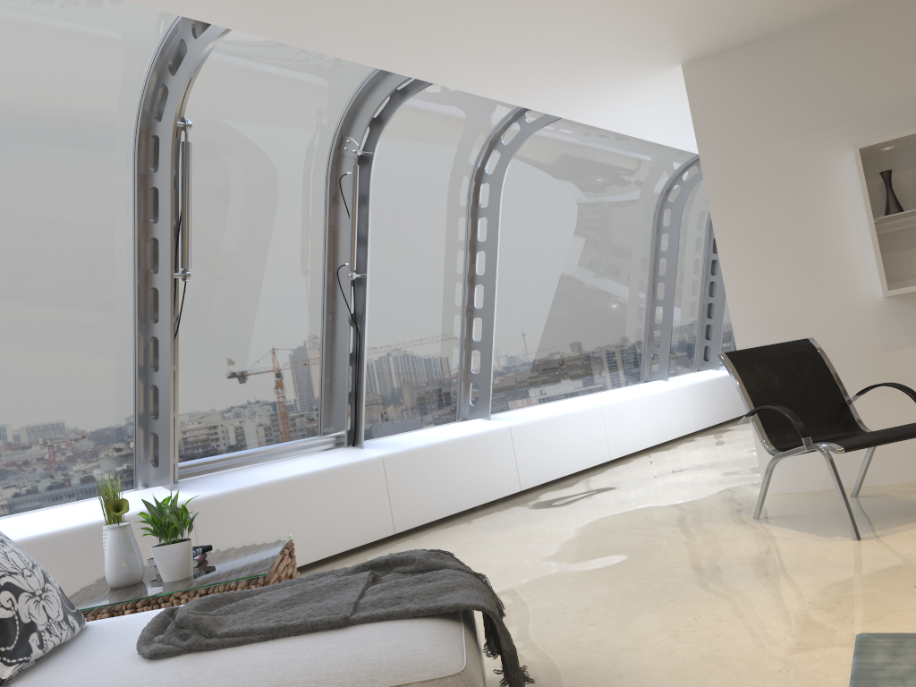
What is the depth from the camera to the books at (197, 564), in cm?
358.1
